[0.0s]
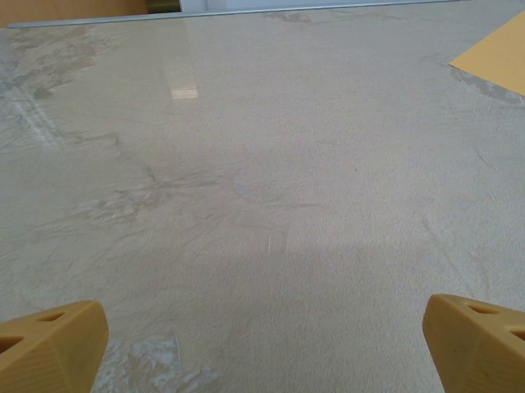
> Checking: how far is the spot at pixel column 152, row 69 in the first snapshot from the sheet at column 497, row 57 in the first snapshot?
Around 315 mm, point to point.
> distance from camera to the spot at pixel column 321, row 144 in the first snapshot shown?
About 226 mm.
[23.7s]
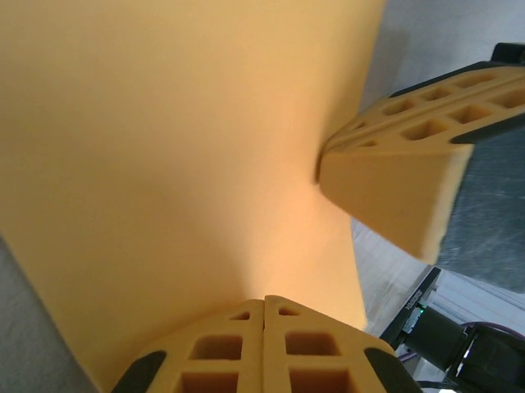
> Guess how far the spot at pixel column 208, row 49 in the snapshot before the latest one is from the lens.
The spot at pixel column 208, row 49 in the snapshot before the latest one sits about 309 mm away.
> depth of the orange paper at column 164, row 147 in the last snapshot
59 mm.
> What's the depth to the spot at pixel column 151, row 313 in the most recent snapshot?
Maybe 75 mm.
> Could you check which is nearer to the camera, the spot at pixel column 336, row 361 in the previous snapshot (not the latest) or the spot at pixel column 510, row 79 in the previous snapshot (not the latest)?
The closer one is the spot at pixel column 336, row 361 in the previous snapshot (not the latest).
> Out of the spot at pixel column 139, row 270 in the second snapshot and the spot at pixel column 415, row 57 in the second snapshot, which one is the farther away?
It's the spot at pixel column 415, row 57 in the second snapshot.
